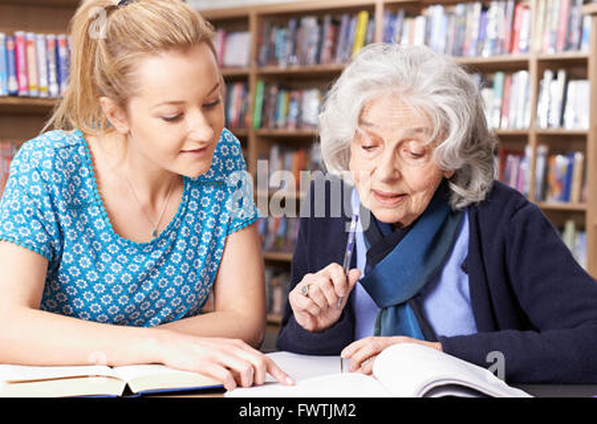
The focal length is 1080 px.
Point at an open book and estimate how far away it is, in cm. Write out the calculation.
Position in the image: (385, 378)
Opposite edges: (226, 394), (526, 394)
Span in the image = 526 - 226 = 300 px
Actual span ≈ 35.4 cm
Distance from the camera = focal length × actual span / span in the image = 1080 × 35.4 / 300 = 127.4 cm
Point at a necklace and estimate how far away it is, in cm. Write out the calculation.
Position in the image: (145, 212)
Opposite edges: (124, 175), (157, 236)
Span in the image = √((157 - 124)² + (236 - 175)²) = 69 px
Actual span ≈ 10.6 cm
Distance from the camera = focal length × actual span / span in the image = 1080 × 10.6 / 69 = 165.9 cm
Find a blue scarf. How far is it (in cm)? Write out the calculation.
Position in the image: (407, 264)
Opposite edges: (376, 334), (443, 183)
Span in the image = √((443 - 376)² + (334 - 183)²) = 165 px
Actual span ≈ 24.2 cm
Distance from the camera = focal length × actual span / span in the image = 1080 × 24.2 / 165 = 158.4 cm
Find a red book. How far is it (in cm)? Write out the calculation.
Position in the image: (21, 62)
Opposite edges: (19, 31), (24, 94)
Span in the image = √((24 - 19)² + (94 - 31)²) = 63 px
Actual span ≈ 18.4 cm
Distance from the camera = focal length × actual span / span in the image = 1080 × 18.4 / 63 = 315.4 cm
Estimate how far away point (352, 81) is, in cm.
159.6
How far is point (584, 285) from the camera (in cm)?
151.8
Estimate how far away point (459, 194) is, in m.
1.615
